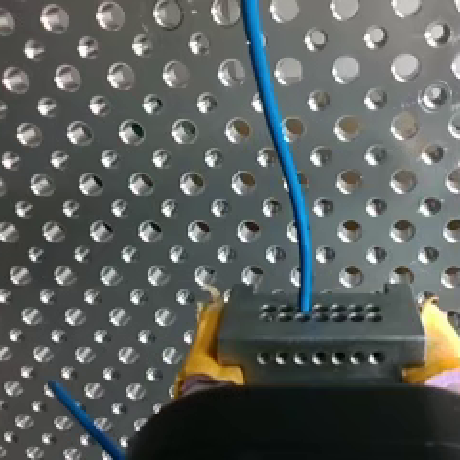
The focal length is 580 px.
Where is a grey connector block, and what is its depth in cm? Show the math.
Position in the image: (349, 344)
Edge pixels: (219, 335), (424, 335)
Span in the image = 424 - 219 = 205 px
True span: about 4.1 cm
Distance = focal length * true span / span in the image = 580 * 4.1 / 205 = 11.6 cm
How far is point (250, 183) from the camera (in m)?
0.223
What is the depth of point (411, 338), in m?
0.113
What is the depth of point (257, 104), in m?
0.209
